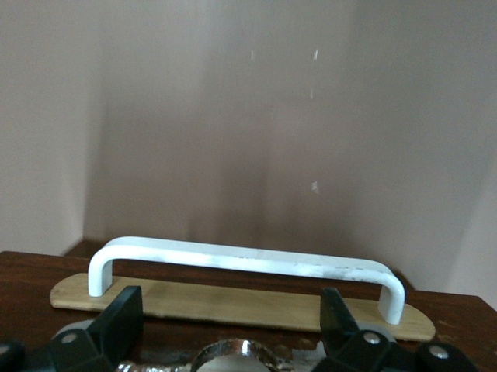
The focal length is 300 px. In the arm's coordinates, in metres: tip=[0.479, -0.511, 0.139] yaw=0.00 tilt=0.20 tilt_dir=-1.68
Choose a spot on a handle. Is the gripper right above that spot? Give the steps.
Handle: at (248, 263)
Where the gripper would land: (243, 209)
Gap right in the image ~ 0.010 m
Gap up in the image ~ 0.021 m (as if seen from straight overhead; perspective puts the point's pixel below the landing spot)
Image right, in the arm's axes = (cos(yaw), sin(yaw)) = (cos(0.00), sin(0.00)) = (1.000, 0.000)
Image up, in the arm's axes = (-sin(yaw), cos(yaw)) = (0.000, 1.000)
Move = gap right * image right + gap up * image up = 0.010 * (1.000, 0.000) + 0.021 * (0.000, 1.000) = (0.010, 0.021) m
New position = tip + move = (0.479, -0.511) + (0.010, 0.021) = (0.489, -0.490) m
Length of the move = sqrt(0.010**2 + 0.021**2) = 0.023 m
Lined up (within 0.02 m)? 0.023 >= 0.02, so no
